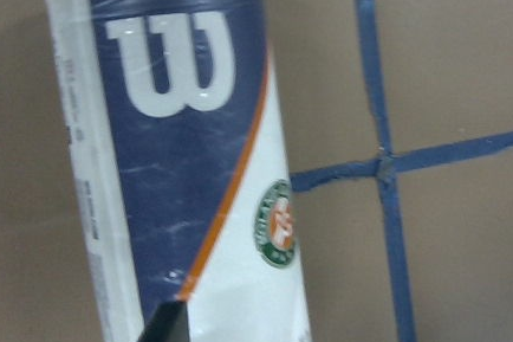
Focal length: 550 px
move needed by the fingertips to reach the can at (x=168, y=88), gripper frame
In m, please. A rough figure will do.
0.05 m left; 0.07 m up; 0.00 m forward.
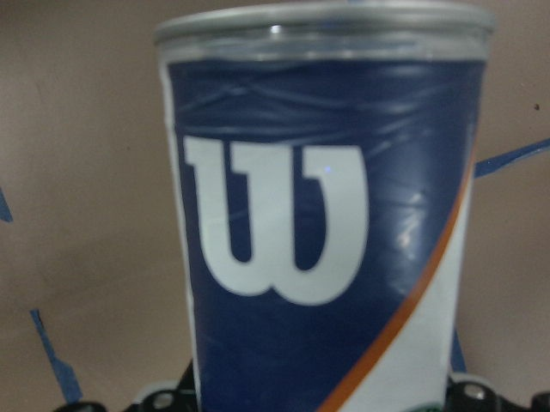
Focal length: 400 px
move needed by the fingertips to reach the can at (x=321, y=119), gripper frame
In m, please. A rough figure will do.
0.00 m right; 0.09 m up; 0.04 m back.
